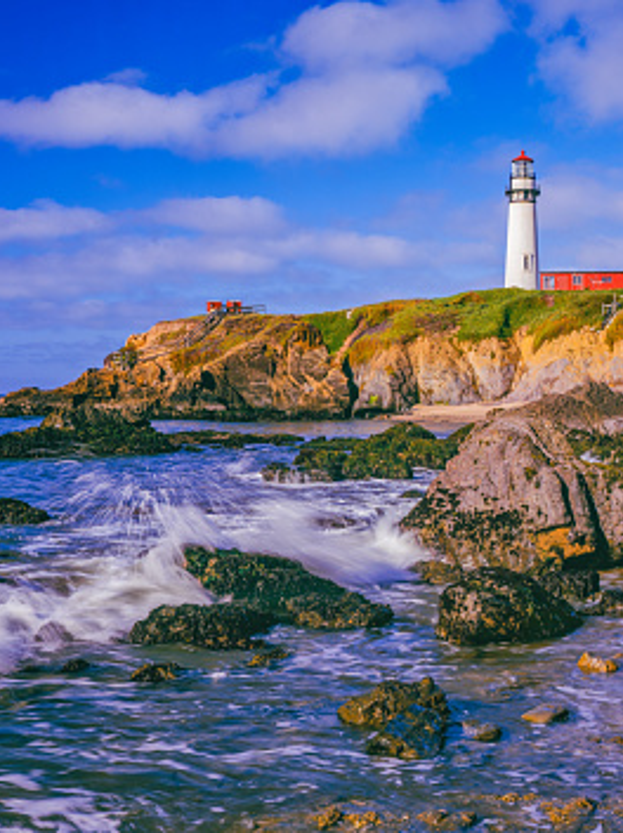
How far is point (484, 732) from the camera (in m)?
5.742
